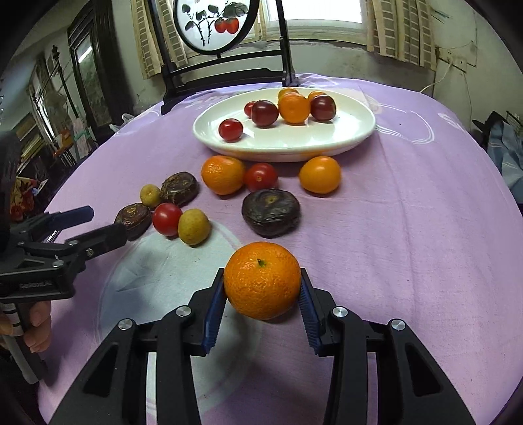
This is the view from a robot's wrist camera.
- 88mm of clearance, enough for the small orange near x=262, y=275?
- yes
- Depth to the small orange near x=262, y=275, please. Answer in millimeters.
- 95mm
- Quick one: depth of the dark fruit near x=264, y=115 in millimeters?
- 251mm
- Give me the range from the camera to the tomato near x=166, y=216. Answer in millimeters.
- 159mm
